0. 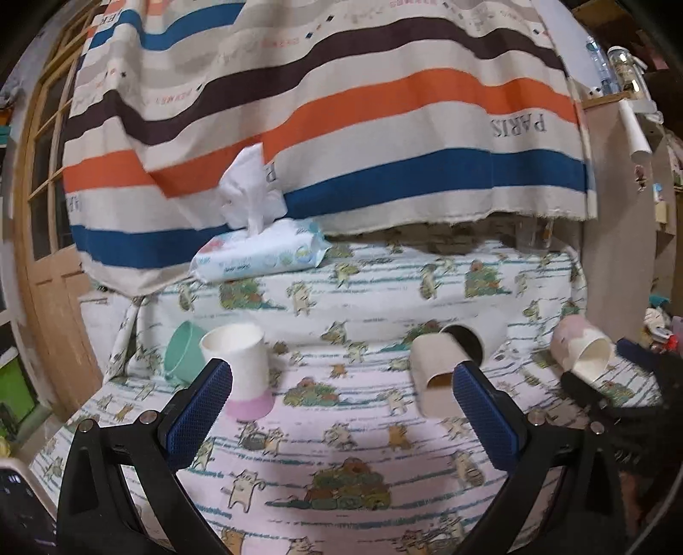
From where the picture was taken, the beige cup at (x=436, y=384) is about 31.0cm away.
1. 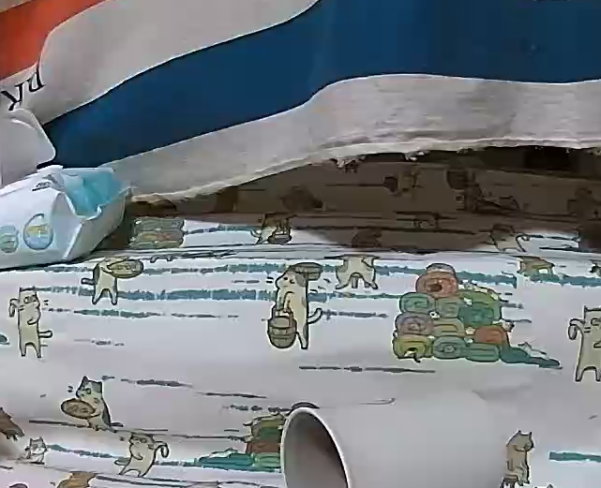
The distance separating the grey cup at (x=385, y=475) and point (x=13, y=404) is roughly 29.6cm.
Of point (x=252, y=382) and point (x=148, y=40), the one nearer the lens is point (x=252, y=382).
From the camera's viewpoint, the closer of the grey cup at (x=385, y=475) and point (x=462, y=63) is the grey cup at (x=385, y=475).
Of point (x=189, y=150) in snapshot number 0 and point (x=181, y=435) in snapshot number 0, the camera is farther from point (x=189, y=150) in snapshot number 0.
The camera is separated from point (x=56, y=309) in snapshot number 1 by 38.5cm.
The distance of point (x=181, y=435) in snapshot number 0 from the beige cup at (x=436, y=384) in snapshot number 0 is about 31.5cm.
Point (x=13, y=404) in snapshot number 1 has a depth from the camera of 39.2cm.
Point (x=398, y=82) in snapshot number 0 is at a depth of 32.3cm.
